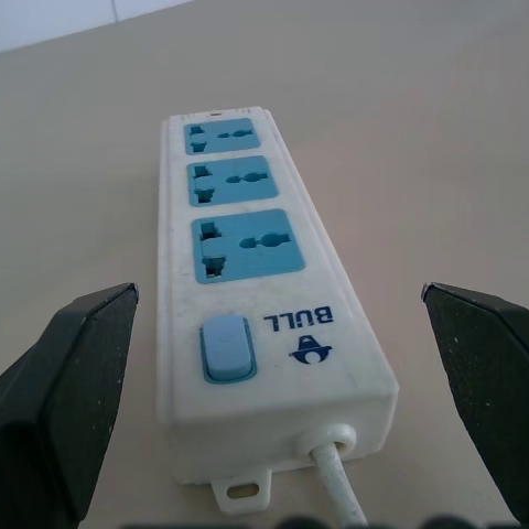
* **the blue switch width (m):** 0.011
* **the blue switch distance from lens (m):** 0.102
